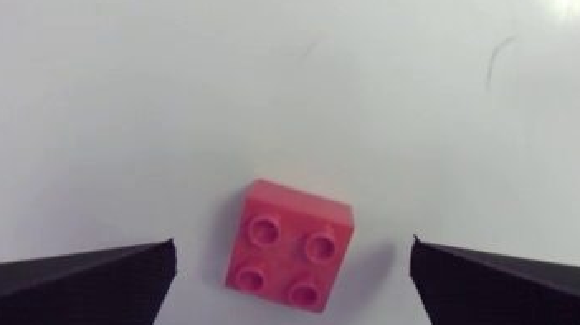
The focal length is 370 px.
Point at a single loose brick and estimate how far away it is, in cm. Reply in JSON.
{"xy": [286, 246], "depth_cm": 10.4}
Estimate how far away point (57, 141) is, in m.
0.13
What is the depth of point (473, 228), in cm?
11.9
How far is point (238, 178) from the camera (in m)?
0.12
